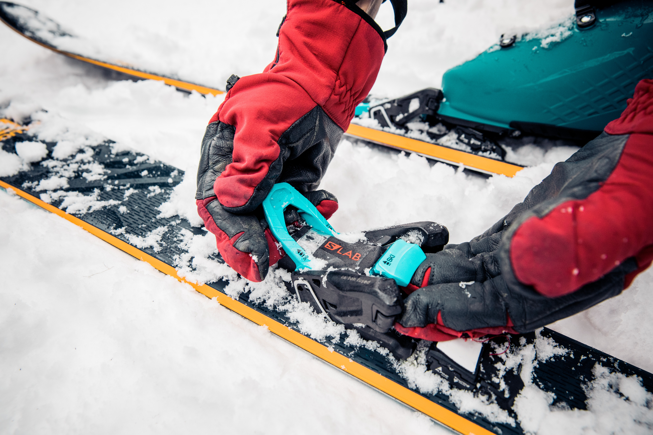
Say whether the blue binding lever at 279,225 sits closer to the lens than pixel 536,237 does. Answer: no
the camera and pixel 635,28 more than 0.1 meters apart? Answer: yes
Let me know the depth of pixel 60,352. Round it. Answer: It's 0.27 meters away.
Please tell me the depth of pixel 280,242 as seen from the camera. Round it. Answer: Its depth is about 0.29 meters.
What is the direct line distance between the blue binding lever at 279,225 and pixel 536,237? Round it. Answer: Around 0.18 meters, point to point.
